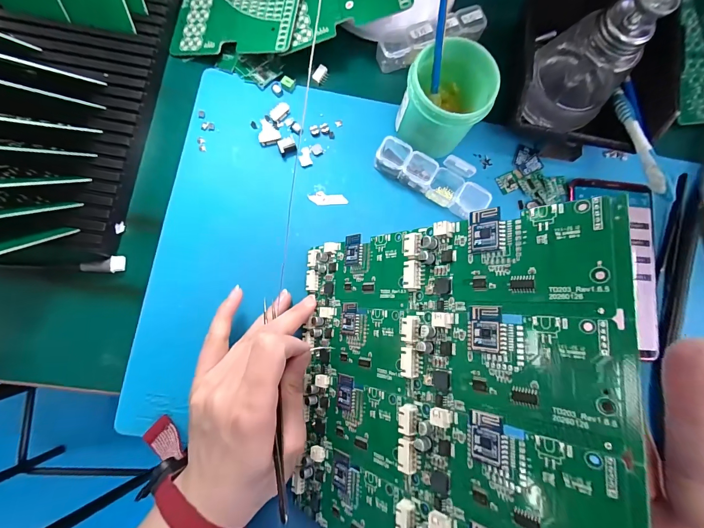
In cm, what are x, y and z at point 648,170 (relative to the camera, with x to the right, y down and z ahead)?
(22.0, -6.9, 24.4)

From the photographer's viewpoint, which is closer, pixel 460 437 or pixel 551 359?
pixel 551 359

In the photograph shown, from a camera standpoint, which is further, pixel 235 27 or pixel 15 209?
pixel 235 27

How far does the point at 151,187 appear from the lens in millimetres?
268

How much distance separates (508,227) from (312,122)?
0.199 metres

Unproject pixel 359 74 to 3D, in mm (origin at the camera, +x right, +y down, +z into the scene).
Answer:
(7, -176, 306)

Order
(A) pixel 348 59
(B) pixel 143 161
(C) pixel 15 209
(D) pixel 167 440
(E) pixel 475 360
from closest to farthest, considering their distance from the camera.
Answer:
(E) pixel 475 360, (C) pixel 15 209, (D) pixel 167 440, (B) pixel 143 161, (A) pixel 348 59

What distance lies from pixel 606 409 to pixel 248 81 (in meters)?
0.324

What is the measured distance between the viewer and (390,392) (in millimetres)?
191

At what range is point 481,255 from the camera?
0.528ft

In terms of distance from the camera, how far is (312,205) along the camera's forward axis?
277mm

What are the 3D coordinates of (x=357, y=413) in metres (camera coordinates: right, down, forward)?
(0.004, 0.094, 0.208)

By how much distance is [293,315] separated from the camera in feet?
0.770

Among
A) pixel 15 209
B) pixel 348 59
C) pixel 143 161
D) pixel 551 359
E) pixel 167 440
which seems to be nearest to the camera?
pixel 551 359

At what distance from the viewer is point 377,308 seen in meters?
0.207

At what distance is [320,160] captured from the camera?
0.924ft

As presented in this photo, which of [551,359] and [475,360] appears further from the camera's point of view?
[475,360]

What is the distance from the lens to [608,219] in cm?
12.5

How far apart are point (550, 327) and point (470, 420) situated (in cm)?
5.7

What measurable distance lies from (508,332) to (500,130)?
0.223m

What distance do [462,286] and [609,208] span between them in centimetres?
6.7

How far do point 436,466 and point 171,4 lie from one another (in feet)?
1.284

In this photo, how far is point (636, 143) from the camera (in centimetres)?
25.7
